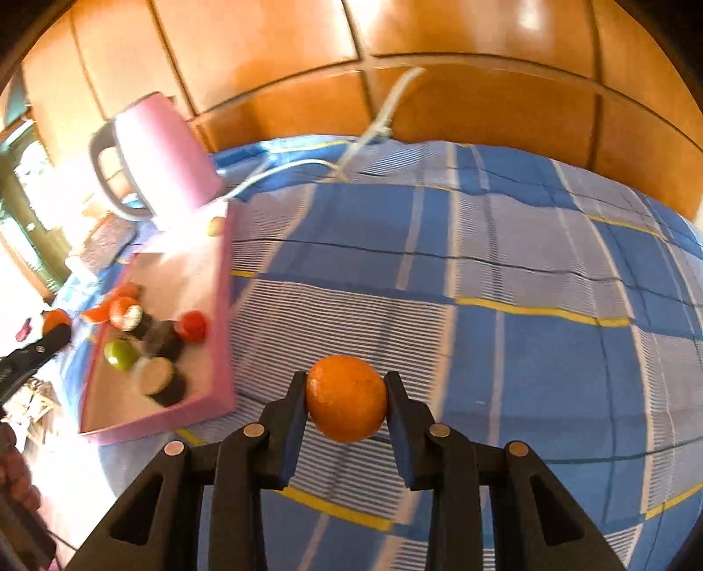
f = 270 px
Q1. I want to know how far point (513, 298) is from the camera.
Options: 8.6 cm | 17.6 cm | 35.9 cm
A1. 17.6 cm

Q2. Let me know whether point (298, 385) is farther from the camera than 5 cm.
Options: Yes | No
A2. Yes

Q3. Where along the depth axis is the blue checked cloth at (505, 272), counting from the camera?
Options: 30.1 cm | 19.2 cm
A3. 19.2 cm

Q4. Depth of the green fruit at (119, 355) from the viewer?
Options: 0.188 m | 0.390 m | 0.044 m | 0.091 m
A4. 0.188 m

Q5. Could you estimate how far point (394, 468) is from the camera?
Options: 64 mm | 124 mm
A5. 124 mm

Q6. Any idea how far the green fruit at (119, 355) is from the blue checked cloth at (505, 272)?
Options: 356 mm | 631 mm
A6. 356 mm

